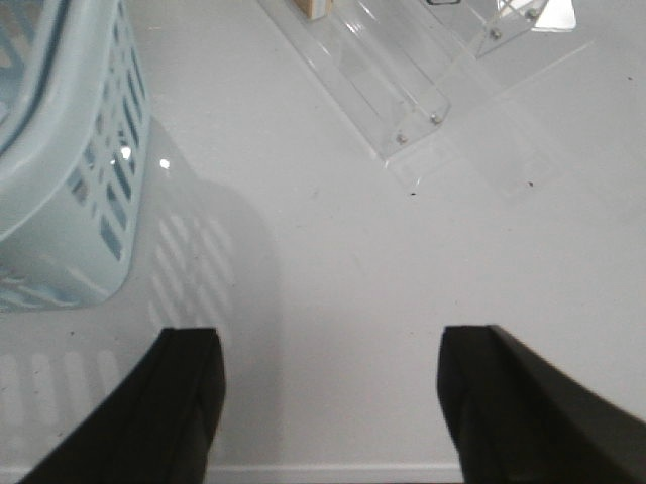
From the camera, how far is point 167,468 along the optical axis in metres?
0.073

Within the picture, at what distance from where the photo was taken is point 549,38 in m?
0.428

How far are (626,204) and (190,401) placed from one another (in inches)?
14.70

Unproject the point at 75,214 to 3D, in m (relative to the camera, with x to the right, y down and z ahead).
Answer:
(-0.107, -0.007, 0.219)

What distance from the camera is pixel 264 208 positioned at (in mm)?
351

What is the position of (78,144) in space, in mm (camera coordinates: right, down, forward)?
(-80, -28, 166)

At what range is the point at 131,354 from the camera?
0.307 meters

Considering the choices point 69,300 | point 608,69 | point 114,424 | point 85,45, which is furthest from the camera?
point 608,69

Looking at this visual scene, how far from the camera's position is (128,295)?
32.1 centimetres

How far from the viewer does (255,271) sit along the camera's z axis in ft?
1.088

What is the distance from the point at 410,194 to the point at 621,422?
29.1 centimetres

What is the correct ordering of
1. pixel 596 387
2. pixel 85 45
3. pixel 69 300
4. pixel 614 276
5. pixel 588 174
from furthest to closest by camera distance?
pixel 588 174, pixel 614 276, pixel 596 387, pixel 69 300, pixel 85 45

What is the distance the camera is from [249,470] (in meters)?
0.285

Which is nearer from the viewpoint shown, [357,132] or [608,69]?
[357,132]

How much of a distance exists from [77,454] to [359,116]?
34.1 centimetres

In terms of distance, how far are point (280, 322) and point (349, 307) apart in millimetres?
46

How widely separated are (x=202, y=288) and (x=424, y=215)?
0.161 metres

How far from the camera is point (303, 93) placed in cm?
39.3

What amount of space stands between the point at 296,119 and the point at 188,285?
5.94 inches

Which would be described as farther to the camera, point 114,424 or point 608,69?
point 608,69

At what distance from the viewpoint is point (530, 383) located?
8.8cm

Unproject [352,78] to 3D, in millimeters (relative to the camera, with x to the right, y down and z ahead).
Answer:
(26, -123, 402)

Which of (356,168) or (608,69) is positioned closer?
(356,168)
